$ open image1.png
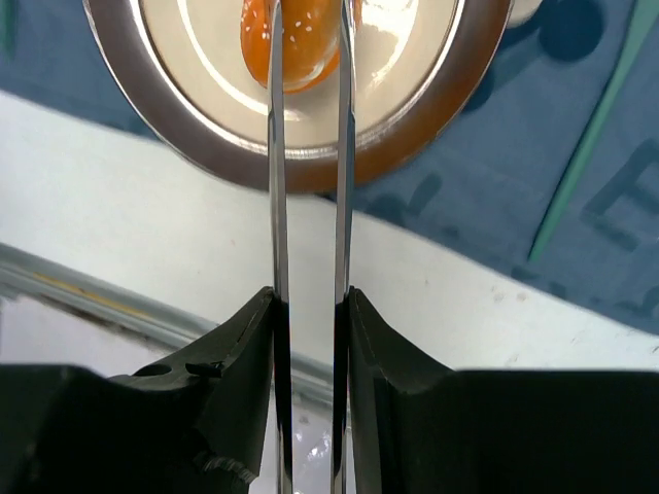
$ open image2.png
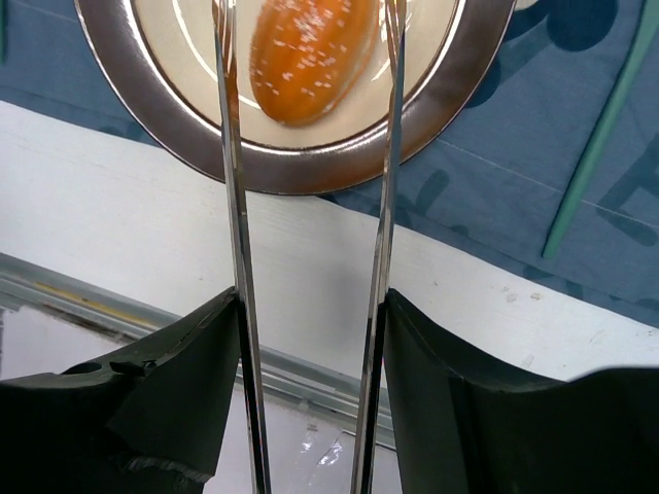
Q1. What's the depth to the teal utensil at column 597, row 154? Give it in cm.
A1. 22.6 cm

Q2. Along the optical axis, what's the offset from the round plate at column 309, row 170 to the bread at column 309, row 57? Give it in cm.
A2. -3.8 cm

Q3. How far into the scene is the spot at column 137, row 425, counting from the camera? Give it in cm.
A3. 6.8 cm

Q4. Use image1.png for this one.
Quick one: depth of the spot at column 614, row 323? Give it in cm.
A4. 27.3 cm

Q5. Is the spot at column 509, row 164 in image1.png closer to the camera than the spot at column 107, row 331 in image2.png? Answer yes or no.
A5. yes

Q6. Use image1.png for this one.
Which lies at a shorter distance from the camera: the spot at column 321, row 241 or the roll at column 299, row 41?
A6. the roll at column 299, row 41

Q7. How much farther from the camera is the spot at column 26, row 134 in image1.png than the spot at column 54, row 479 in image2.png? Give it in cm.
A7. 22.4 cm

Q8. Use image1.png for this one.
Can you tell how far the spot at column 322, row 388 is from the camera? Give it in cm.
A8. 31.8 cm

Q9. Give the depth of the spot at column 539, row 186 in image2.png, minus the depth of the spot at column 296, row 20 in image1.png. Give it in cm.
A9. 7.0 cm

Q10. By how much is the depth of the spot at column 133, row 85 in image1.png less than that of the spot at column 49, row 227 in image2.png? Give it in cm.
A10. 6.6 cm

